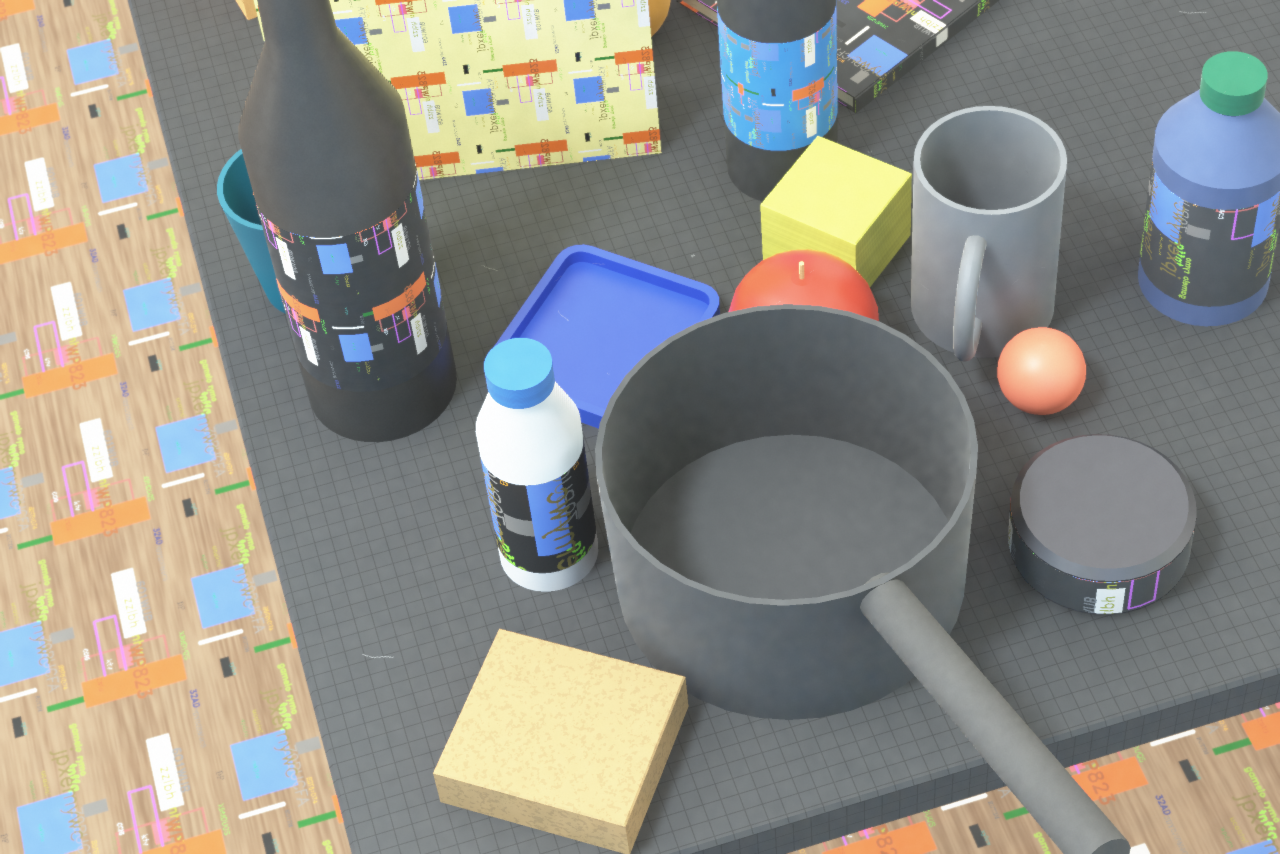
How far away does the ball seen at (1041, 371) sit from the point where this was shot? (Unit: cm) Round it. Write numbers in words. One hundred twenty-one centimetres
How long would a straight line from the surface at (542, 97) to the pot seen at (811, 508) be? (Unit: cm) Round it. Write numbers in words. Twenty-eight centimetres
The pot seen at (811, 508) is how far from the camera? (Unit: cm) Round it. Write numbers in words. One hundred twenty-one centimetres
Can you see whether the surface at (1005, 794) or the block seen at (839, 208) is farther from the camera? The surface at (1005, 794)
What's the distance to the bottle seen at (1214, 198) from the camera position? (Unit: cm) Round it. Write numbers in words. One hundred twenty centimetres
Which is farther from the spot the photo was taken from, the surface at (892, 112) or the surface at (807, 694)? The surface at (892, 112)
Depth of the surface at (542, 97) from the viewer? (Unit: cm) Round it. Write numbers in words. One hundred thirty-four centimetres
